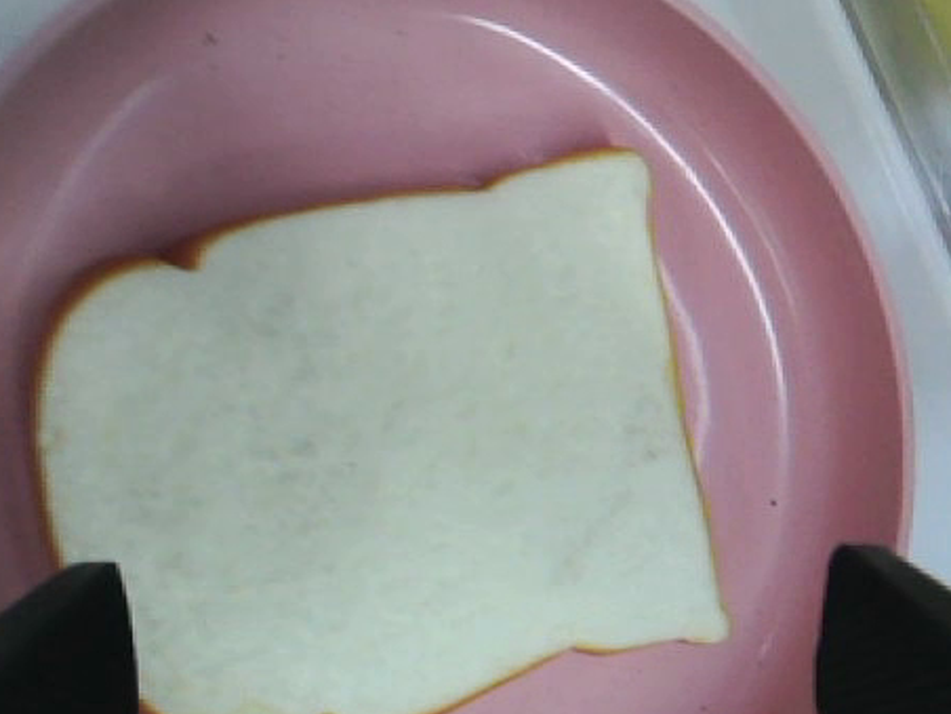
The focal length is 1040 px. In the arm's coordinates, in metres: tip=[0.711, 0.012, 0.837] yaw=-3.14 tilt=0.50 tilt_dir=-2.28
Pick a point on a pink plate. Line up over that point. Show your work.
Pink plate: pixel (337, 51)
Spot straight below the gripper: (320, 525)
Offset right in the image ≈ 0.006 m
Offset up in the image ≈ 0.094 m
Image right, in the arm's axes = (cos(yaw), sin(yaw)) = (cos(-3.14), sin(-3.14)) = (-1.000, -0.002)
Image up, in the arm's axes = (-sin(yaw), cos(yaw)) = (0.002, -1.000)
Move = offset right × image right + offset up × image up = 0.006 × (-1.000, -0.002) + 0.094 × (0.002, -1.000) = (-0.006, -0.094) m
Target = tip + move = (0.711, 0.012) + (-0.006, -0.094) = (0.705, -0.082) m
Distance to move = √((-0.006)² + (-0.094)²) = 0.094 m
Lined up to begin with (within 0.02 m)? 0.094 ≥ 0.02, so no
